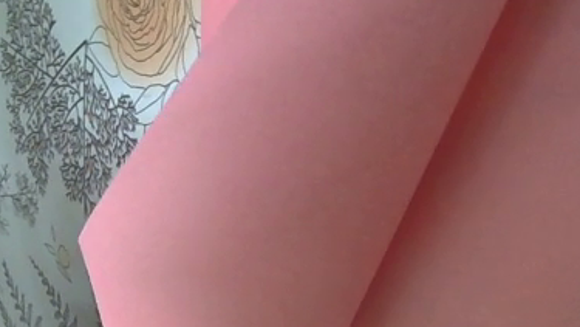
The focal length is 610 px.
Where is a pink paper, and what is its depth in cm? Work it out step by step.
Pixel: (235, 244)
Opposite edges: (151, 131), (386, 247)
Size in the image = √((386 − 151)² + (247 − 131)²) = 262 px
True size ≈ 3.7 cm
Distance from the camera = focal length × true size / size in the image = 610 × 3.7 / 262 = 8.6 cm
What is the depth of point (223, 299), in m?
0.090
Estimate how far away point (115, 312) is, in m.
0.093
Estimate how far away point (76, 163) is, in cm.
16.8
